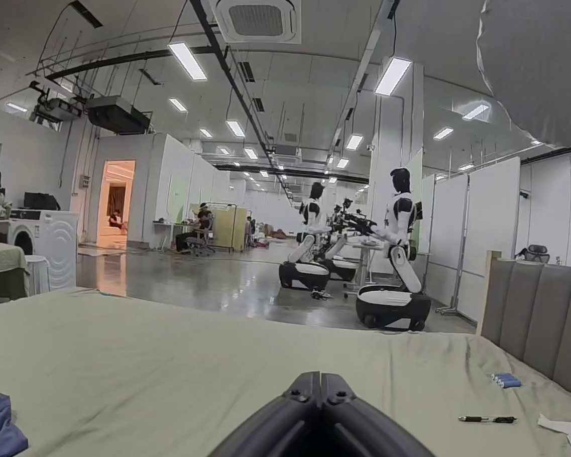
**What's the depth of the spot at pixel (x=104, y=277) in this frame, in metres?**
The estimated depth of the spot at pixel (x=104, y=277) from the camera is 3.74 metres.

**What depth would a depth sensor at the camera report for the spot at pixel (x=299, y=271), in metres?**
Measured from the camera, the spot at pixel (x=299, y=271) is 3.95 metres away.

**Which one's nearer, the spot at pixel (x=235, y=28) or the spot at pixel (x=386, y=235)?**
In this photo, of the spot at pixel (x=235, y=28) and the spot at pixel (x=386, y=235), the one closer to the camera is the spot at pixel (x=386, y=235).

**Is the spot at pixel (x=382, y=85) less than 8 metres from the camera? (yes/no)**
yes

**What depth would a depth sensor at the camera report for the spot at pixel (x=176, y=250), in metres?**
The camera sees the spot at pixel (x=176, y=250) at a depth of 7.20 metres.

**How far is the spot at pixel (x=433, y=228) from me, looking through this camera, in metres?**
By my estimate, the spot at pixel (x=433, y=228) is 4.02 metres from the camera.

